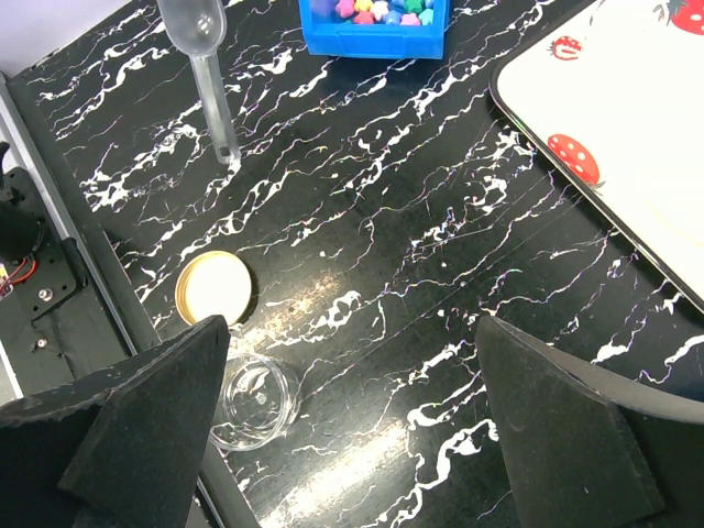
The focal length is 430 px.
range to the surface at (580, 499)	8.1 cm
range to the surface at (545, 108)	45.4 cm
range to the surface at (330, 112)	50.0 cm
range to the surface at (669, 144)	41.8 cm
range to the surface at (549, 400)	9.3 cm
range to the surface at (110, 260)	49.9 cm
